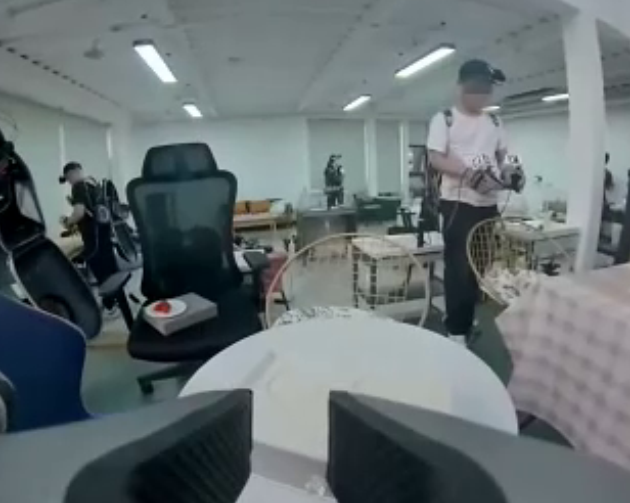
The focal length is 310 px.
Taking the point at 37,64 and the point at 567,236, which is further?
the point at 37,64

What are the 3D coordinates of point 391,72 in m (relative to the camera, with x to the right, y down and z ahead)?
(1.227, -2.797, 4.382)

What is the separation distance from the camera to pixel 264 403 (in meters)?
0.323

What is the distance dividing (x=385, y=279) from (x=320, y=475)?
174.5 cm

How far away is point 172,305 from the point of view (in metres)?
1.103

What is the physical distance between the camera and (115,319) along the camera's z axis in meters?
2.563

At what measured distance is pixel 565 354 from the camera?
0.675 metres

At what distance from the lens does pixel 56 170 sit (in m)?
3.511

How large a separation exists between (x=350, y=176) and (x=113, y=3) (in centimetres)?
425.2

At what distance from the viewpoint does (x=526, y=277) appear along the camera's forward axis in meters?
1.238

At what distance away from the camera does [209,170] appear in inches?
54.20

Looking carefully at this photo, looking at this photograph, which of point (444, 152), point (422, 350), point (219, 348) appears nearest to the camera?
point (422, 350)

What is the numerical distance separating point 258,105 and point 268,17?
208.5 cm

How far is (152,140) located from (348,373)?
18.367 ft

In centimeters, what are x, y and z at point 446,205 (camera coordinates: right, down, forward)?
(72.4, -25.0, 161.8)

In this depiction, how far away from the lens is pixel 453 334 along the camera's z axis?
170.1 cm

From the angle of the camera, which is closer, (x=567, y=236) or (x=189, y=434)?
(x=189, y=434)
